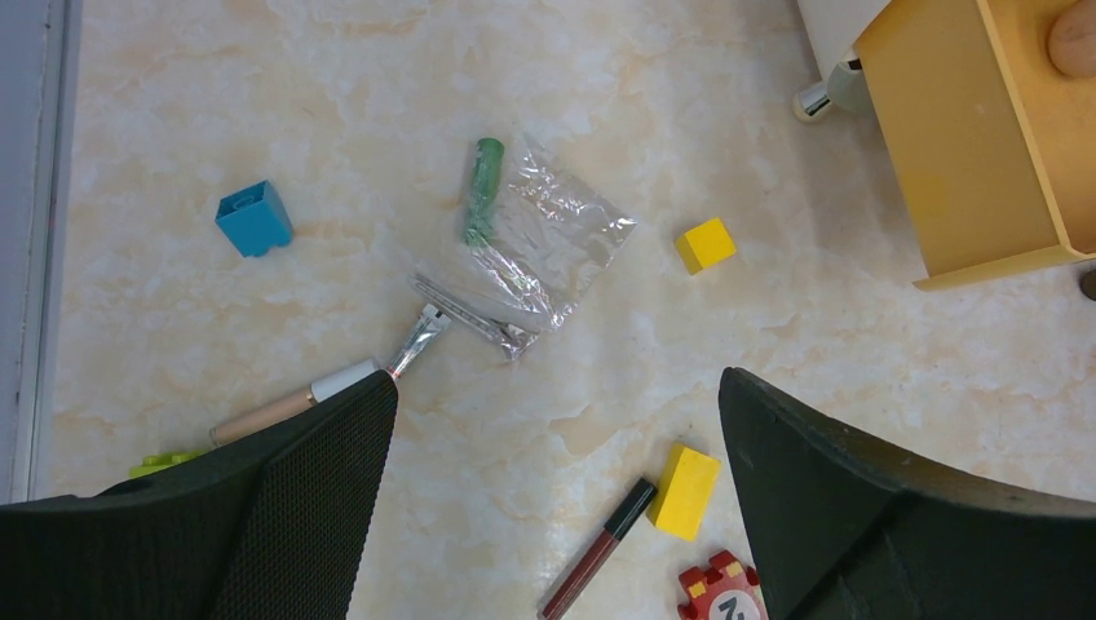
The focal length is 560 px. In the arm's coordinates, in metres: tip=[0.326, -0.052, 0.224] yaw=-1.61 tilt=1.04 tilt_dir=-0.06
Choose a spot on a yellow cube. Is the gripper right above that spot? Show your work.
Yellow cube: at (706, 246)
Going straight down, the gripper lands at: (541, 397)
Error right in the picture ≈ 0.099 m
Error up in the picture ≈ 0.093 m
Picture right, in the arm's axes = (cos(yaw), sin(yaw)) = (cos(-1.61), sin(-1.61)) = (-0.039, -0.999)
Picture up, in the arm's axes = (-sin(yaw), cos(yaw)) = (0.999, -0.039)
Move = error right × picture right + error up × picture up = 0.099 × (-0.039, -0.999) + 0.093 × (0.999, -0.039) = (0.089, -0.103) m
Goal = tip + move = (0.326, -0.052) + (0.089, -0.103) = (0.415, -0.155) m
Distance to move = √(0.089² + (-0.103)²) = 0.136 m
Lined up (within 0.02 m)? 0.136 ≥ 0.02, so no
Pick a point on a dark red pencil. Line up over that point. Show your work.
Dark red pencil: at (641, 496)
Going straight down, the gripper lands at: (541, 397)
Error right in the picture ≈ 0.061 m
Error up in the picture ≈ -0.059 m
Picture right, in the arm's axes = (cos(yaw), sin(yaw)) = (cos(-1.61), sin(-1.61)) = (-0.039, -0.999)
Picture up, in the arm's axes = (-sin(yaw), cos(yaw)) = (0.999, -0.039)
Move = error right × picture right + error up × picture up = 0.061 × (-0.039, -0.999) + (-0.059) × (0.999, -0.039) = (-0.061, -0.059) m
Goal = tip + move = (0.326, -0.052) + (-0.061, -0.059) = (0.265, -0.111) m
Distance to move = √((-0.061)² + (-0.059)²) = 0.085 m
Lined up before moving (within 0.02 m)? 0.085 ≥ 0.02, so no
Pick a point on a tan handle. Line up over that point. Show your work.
Tan handle: at (1066, 44)
Going straight down, the gripper lands at: (541, 397)
Error right in the picture ≈ 0.256 m
Error up in the picture ≈ 0.173 m
Picture right, in the arm's axes = (cos(yaw), sin(yaw)) = (cos(-1.61), sin(-1.61)) = (-0.039, -0.999)
Picture up, in the arm's axes = (-sin(yaw), cos(yaw)) = (0.999, -0.039)
Move = error right × picture right + error up × picture up = 0.256 × (-0.039, -0.999) + 0.173 × (0.999, -0.039) = (0.163, -0.262) m
Goal = tip + move = (0.326, -0.052) + (0.163, -0.262) = (0.489, -0.314) m
Distance to move = √(0.163² + (-0.262)²) = 0.309 m
Lined up before moving (within 0.02 m)? 0.309 ≥ 0.02, so no
